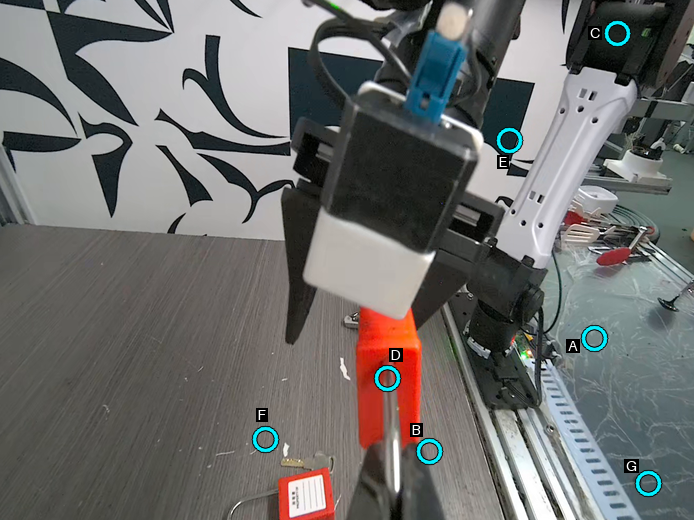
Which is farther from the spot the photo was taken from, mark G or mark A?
Mark A

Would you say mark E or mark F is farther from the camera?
Mark E

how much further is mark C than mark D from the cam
20.7 centimetres

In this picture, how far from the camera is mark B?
36.5 centimetres

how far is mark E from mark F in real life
62.0 centimetres

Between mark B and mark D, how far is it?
32.1 centimetres

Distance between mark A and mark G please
21.0 centimetres

